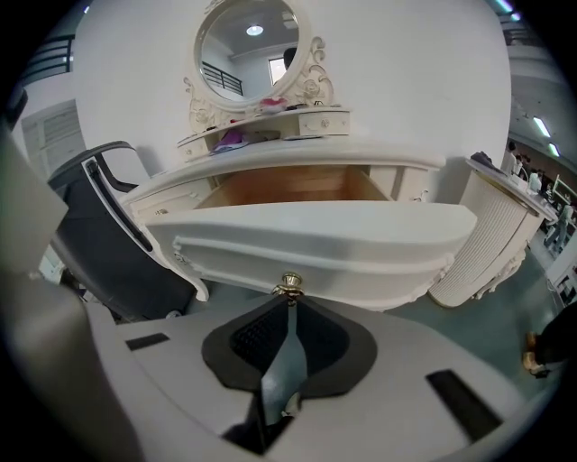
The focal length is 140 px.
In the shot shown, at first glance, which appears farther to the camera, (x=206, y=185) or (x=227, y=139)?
(x=227, y=139)

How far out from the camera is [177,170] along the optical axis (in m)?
0.242

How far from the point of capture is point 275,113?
0.367 metres

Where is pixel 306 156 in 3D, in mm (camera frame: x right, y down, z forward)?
(24, -111, 192)

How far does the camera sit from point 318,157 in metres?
0.189

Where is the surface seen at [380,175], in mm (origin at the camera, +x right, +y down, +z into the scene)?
(173, -104, 222)

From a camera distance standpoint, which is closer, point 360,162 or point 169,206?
point 360,162

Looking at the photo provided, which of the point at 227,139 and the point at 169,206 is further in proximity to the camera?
the point at 227,139

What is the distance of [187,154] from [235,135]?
0.762 feet

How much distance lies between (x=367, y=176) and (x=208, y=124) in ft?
2.284

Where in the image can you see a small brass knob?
(288, 281)

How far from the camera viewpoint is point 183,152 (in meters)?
0.458

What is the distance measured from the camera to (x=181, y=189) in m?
0.276

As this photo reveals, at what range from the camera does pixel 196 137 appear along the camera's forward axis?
42.1cm

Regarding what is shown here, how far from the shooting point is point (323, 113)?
35.1 centimetres

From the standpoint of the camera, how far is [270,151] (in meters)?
0.201

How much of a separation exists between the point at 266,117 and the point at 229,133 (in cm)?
17.7

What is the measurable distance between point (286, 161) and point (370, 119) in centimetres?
52.4
